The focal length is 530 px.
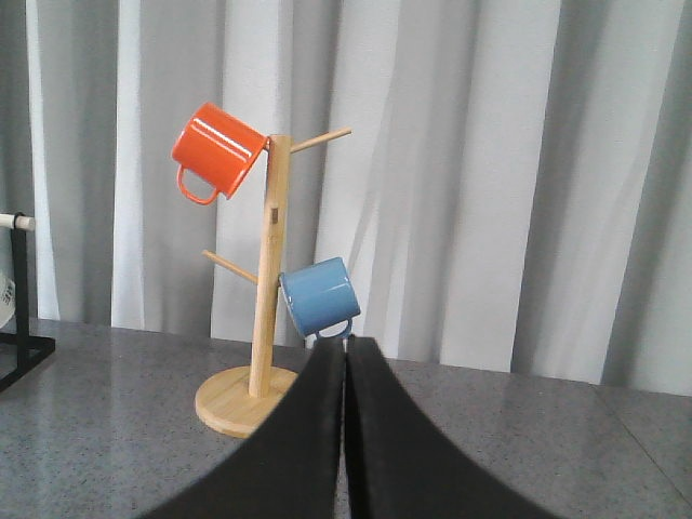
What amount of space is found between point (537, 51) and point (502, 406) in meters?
0.413

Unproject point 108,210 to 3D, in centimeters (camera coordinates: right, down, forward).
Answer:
(-31.7, -5.0, 72.6)

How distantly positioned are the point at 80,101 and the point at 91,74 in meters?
0.037

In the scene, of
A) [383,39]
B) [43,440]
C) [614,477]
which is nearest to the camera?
[43,440]

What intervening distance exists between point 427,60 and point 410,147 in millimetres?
102

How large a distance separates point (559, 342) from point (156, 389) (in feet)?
1.665

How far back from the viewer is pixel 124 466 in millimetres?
468

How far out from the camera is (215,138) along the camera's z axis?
47.7cm

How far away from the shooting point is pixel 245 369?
2.076 feet

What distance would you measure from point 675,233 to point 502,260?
0.218 m

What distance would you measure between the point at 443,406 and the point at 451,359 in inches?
4.55

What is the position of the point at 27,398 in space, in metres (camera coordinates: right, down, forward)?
(-0.322, 0.155, 0.549)

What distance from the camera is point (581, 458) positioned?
549 millimetres

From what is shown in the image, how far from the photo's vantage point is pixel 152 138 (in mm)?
670

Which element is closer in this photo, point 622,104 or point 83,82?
point 622,104

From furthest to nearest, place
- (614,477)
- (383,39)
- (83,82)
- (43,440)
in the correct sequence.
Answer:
(83,82) > (383,39) > (614,477) > (43,440)

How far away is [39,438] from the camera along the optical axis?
0.491 m

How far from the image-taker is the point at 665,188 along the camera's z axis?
672mm

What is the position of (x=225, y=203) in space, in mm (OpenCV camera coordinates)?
(-151, -56, 685)

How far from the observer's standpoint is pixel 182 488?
45.1cm

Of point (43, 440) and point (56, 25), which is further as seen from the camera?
point (56, 25)

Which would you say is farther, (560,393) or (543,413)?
(560,393)

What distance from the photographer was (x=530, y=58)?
0.614m
